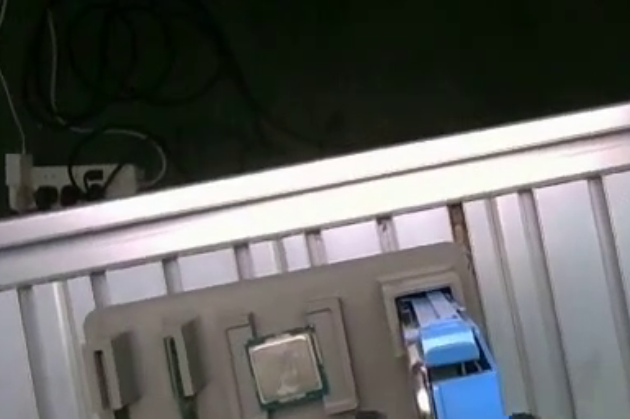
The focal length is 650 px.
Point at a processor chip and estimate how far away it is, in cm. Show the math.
Location: (285, 364)
Opposite edges: (277, 334), (295, 404)
Size in the image = √((295 - 277)² + (404 - 334)²) = 72 px
True size ≈ 3.7 cm
Depth = focal length × true size / size in the image = 650 × 3.7 / 72 = 33.4 cm
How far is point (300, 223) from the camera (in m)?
0.352
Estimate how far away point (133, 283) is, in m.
0.346
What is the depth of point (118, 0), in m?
1.162
